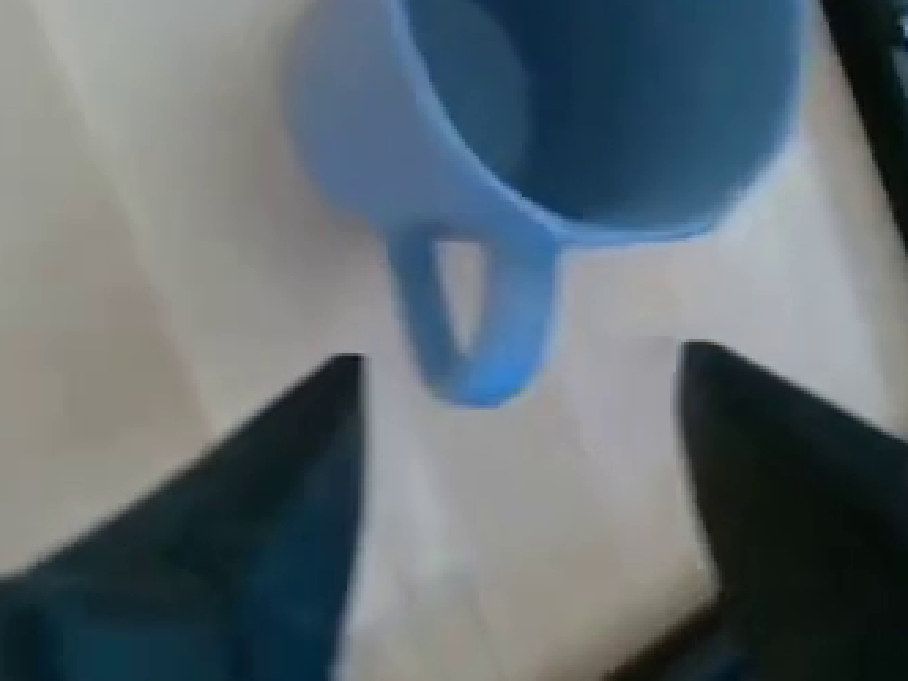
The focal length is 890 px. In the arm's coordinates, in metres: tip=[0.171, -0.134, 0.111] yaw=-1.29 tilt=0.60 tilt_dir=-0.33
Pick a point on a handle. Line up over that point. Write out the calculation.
Handle: at (479, 376)
Spot straight below the gripper: (291, 378)
Gap right in the image ≈ 0.025 m
Gap up in the image ≈ 0.002 m
Image right, in the arm's axes = (cos(yaw), sin(yaw)) = (cos(-1.29), sin(-1.29)) = (0.277, -0.961)
Image up, in the arm's axes = (-sin(yaw), cos(yaw)) = (0.961, 0.277)
Move = gap right × image right + gap up × image up = 0.025 × (0.277, -0.961) + 0.002 × (0.961, 0.277) = (0.009, -0.023) m
New position = tip + move = (0.171, -0.134) + (0.009, -0.023) = (0.180, -0.157) m
Distance to move = √(0.009² + (-0.023)²) = 0.025 m
Lined up to begin with (within 0.02 m)? 0.025 ≥ 0.02, so no
